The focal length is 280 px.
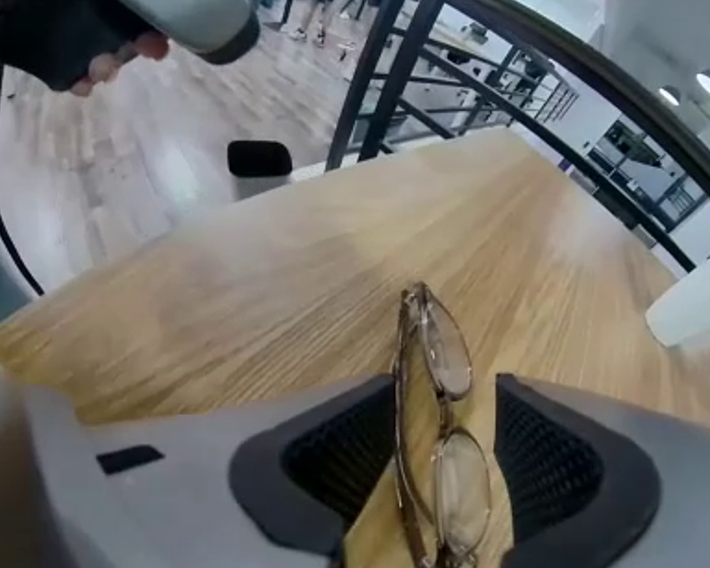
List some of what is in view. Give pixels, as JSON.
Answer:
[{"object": "glasses", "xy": [457, 489]}]

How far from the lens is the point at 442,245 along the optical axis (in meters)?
0.218

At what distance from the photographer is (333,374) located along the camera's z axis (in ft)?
0.478

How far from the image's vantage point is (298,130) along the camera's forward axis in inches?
63.29

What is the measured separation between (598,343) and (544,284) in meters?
0.079

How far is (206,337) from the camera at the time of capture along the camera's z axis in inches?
5.56

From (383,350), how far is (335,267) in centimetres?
6.0

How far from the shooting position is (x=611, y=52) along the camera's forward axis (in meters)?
2.435

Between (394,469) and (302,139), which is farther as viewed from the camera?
(302,139)

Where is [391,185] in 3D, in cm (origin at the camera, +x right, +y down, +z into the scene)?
(3.0, -8.9, 24.5)

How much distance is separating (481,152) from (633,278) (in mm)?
313

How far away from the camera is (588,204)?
1.298 feet

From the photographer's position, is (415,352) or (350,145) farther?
(350,145)

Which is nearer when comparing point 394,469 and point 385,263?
point 394,469

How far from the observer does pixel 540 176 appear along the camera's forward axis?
383mm

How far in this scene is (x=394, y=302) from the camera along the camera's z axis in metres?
0.178

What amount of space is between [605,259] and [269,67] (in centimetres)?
271.1

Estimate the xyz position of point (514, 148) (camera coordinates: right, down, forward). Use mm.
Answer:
(288, -252, 421)
